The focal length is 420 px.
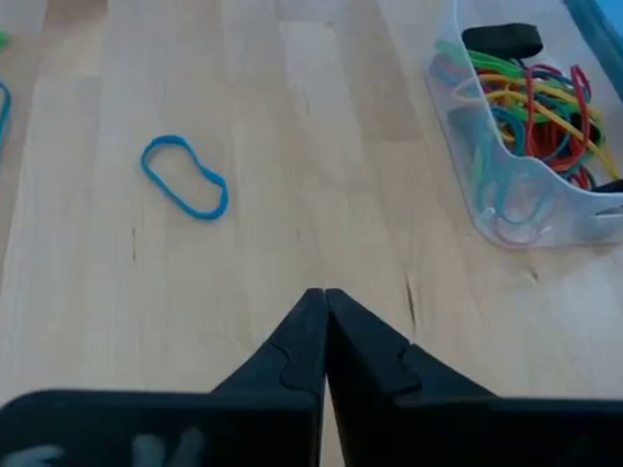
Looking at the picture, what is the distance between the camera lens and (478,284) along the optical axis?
269 mm

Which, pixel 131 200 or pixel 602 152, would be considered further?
pixel 602 152

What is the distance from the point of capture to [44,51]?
304mm

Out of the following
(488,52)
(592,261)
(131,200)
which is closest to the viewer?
(131,200)

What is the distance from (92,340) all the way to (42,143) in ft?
0.469

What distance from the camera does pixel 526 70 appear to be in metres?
0.307

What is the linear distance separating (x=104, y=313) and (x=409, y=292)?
179 millimetres

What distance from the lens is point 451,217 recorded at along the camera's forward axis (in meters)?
0.289

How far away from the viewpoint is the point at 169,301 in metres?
0.235

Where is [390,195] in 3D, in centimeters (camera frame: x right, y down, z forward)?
(5.2, -2.6, 29.0)

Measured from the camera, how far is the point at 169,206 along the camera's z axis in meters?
0.262

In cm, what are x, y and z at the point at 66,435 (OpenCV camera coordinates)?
(-2.1, 1.7, 3.4)

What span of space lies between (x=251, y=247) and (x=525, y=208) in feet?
0.573

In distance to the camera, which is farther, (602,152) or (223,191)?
(602,152)

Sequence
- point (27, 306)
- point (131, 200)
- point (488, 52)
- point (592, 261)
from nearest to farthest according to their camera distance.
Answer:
1. point (27, 306)
2. point (131, 200)
3. point (592, 261)
4. point (488, 52)

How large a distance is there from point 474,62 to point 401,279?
0.175 meters

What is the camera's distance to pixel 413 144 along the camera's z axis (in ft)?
1.028

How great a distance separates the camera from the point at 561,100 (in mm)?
300

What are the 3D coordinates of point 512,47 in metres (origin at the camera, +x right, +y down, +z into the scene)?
(0.151, -0.141, 0.330)

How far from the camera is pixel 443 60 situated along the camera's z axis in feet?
1.097

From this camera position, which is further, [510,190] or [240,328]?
[510,190]

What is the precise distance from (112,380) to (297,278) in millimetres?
116

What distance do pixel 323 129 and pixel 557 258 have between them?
180mm
